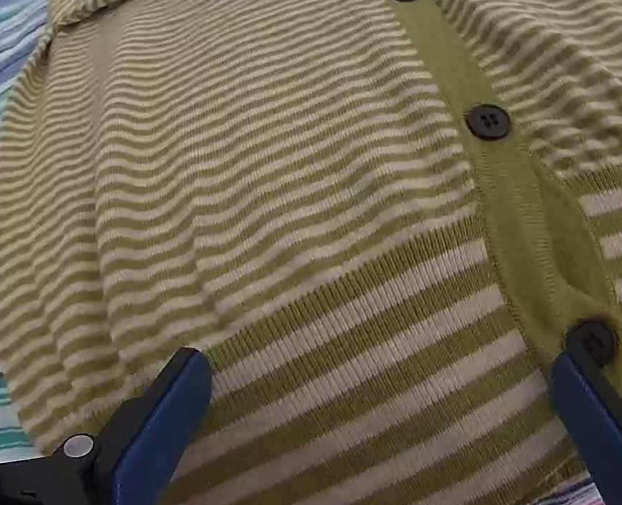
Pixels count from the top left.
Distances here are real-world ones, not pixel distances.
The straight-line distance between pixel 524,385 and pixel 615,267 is 0.042m.
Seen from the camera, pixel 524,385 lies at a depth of 0.097m.
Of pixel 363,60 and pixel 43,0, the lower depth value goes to pixel 363,60.
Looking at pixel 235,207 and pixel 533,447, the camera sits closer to pixel 533,447.
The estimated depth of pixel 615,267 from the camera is 0.099m.
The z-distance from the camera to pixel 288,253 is 0.126m.
